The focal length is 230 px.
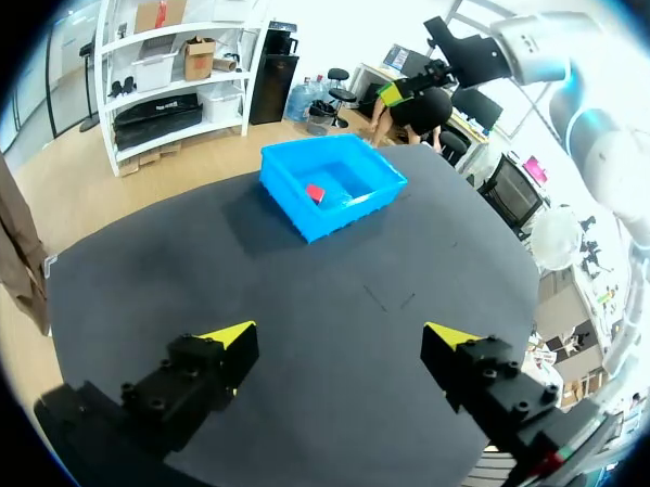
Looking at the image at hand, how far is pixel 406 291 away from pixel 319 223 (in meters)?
0.176

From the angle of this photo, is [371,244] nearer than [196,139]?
Yes

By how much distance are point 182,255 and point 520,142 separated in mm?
3377

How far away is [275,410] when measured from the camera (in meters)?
0.200

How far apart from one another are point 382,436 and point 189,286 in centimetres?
31.0

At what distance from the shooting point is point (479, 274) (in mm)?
428

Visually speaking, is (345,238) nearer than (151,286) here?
No

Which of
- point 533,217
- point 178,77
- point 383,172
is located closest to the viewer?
point 383,172

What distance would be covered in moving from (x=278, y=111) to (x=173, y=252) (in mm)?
1985

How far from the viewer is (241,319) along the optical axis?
9.97 inches

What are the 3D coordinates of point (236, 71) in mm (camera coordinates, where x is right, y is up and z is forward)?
(-657, 1218, 1190)

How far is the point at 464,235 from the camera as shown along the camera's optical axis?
49.5 centimetres

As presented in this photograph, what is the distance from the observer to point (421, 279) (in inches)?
14.57

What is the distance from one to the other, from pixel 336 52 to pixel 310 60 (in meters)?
0.330

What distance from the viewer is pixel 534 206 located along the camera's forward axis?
1.014 metres

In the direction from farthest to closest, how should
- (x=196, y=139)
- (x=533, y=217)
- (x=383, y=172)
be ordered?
(x=196, y=139) → (x=533, y=217) → (x=383, y=172)

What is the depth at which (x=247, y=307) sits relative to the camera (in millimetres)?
265

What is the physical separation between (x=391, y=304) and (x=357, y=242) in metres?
0.116

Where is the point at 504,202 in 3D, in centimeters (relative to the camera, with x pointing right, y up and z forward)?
(132.4, 30.9, 129.6)

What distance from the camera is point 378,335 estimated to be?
0.288 meters

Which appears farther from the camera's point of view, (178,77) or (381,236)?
(178,77)

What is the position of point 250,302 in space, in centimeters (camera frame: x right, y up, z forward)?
(-9.4, -7.3, 26.9)

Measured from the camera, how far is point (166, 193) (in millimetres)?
1142
